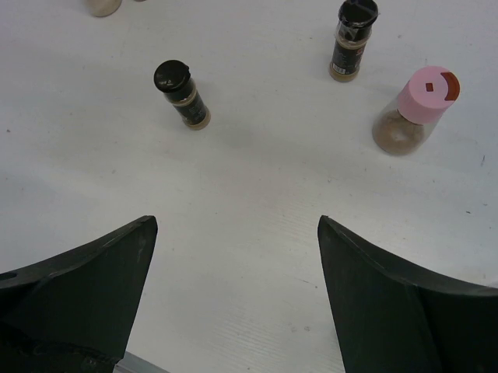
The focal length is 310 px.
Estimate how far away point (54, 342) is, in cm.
7.4
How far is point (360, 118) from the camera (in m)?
0.40
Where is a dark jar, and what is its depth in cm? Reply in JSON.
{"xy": [354, 39], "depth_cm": 34.0}
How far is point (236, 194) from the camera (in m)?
0.40
